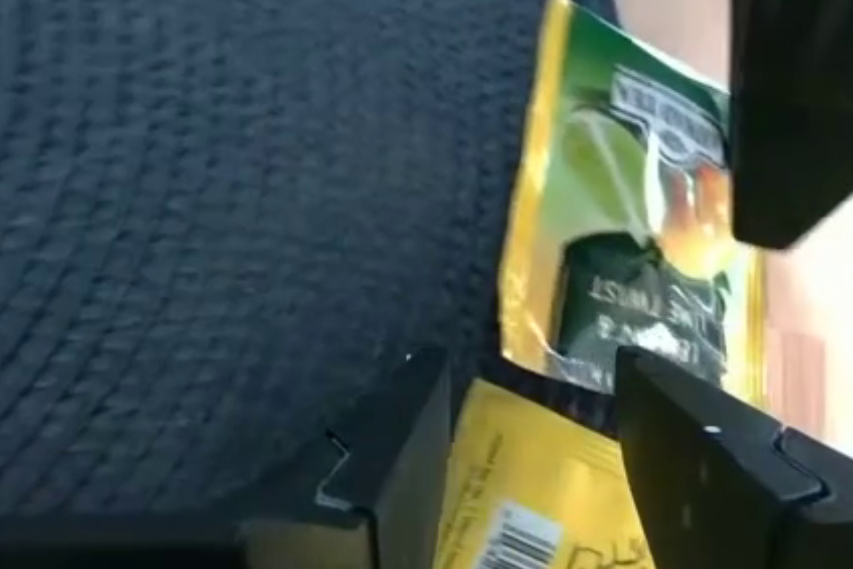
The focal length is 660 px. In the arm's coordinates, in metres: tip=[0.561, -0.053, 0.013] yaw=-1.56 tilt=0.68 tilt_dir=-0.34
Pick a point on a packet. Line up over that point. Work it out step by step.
Packet: pixel (542, 563)
Spot straight below the gripper: (524, 386)
Offset right in the picture ≈ 0.002 m
Offset up in the picture ≈ -0.029 m
Picture right, in the arm's axes = (cos(yaw), sin(yaw)) = (cos(-1.56), sin(-1.56)) = (0.011, -1.000)
Picture up, in the arm's axes = (-sin(yaw), cos(yaw)) = (1.000, 0.011)
Move = offset right × picture right + offset up × picture up = 0.002 × (0.011, -1.000) + (-0.029) × (1.000, 0.011) = (-0.029, -0.002) m
Goal = tip + move = (0.561, -0.053) + (-0.029, -0.002) = (0.532, -0.055) m
Length of the move = √((-0.029)² + (-0.002)²) = 0.029 m
Lined up to begin with (within 0.02 m)? 0.029 ≥ 0.02, so no
